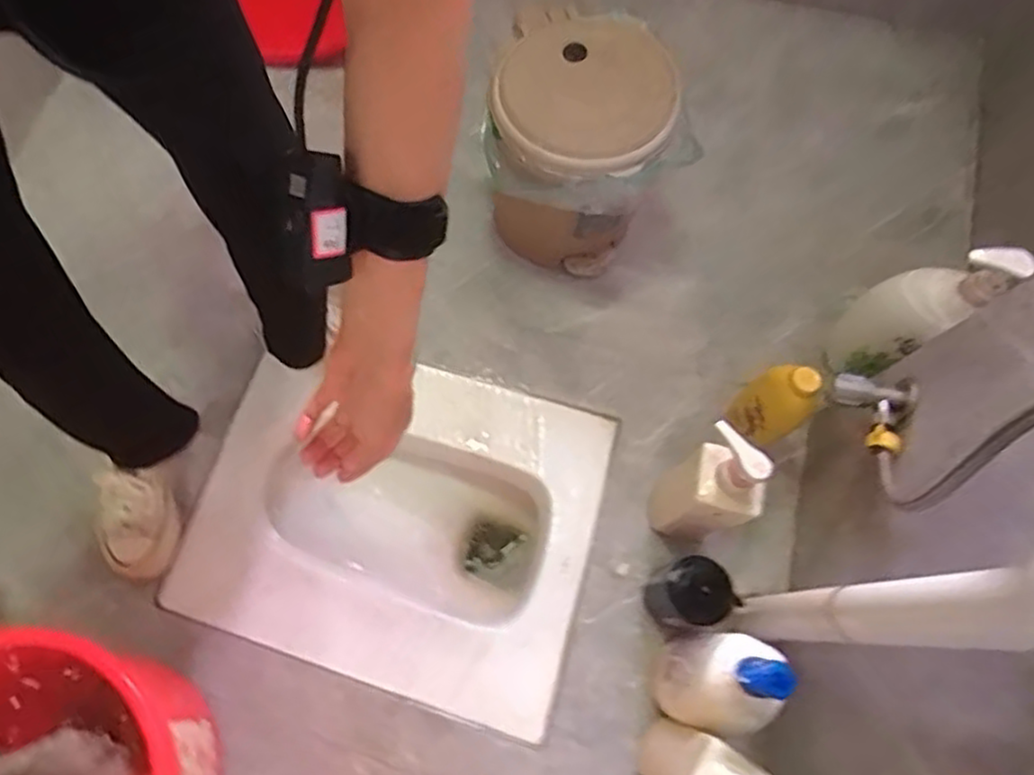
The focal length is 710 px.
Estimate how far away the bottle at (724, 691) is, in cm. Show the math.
Edge pixels: (652, 684), (796, 684)
Actual size ≈ 14.9 cm
Apparent size = 796 - 652 = 144 px
Distance = focal length * actual size / apparent size = 710 * 14.9 / 144 = 73.5 cm
